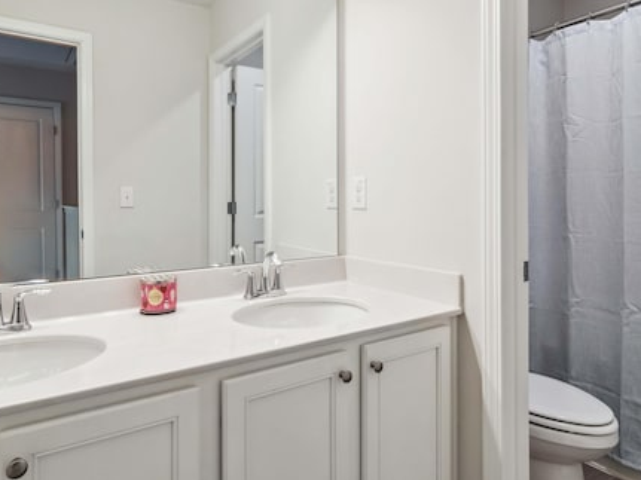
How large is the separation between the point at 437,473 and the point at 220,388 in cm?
73

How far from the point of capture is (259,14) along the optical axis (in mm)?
1587

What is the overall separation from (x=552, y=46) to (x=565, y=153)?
0.51 m

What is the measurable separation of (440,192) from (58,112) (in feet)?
3.66

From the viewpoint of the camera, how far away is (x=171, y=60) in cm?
145

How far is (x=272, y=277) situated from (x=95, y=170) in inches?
25.4

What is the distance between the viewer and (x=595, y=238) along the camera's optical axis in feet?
6.76

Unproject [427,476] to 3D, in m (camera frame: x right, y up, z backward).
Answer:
(0.29, -0.64, -1.29)

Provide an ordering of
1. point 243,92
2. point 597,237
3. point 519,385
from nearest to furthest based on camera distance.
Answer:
point 519,385 → point 243,92 → point 597,237

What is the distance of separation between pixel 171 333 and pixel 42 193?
21.3 inches

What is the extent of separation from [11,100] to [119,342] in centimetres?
71

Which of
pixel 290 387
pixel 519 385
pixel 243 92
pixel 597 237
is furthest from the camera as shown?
pixel 597 237

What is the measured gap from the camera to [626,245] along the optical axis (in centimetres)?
194

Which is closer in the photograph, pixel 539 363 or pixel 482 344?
pixel 482 344

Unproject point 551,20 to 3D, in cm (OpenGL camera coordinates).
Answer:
(129, 124, -261)

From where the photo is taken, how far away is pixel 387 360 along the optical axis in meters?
1.18

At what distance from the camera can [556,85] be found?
2.17m

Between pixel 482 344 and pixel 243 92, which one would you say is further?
pixel 243 92

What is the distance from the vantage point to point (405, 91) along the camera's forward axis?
4.87 feet

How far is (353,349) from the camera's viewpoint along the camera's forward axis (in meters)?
1.13

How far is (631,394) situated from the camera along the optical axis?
6.48 feet

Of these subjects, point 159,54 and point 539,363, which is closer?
point 159,54

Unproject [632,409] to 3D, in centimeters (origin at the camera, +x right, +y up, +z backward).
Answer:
(127, -69, -197)
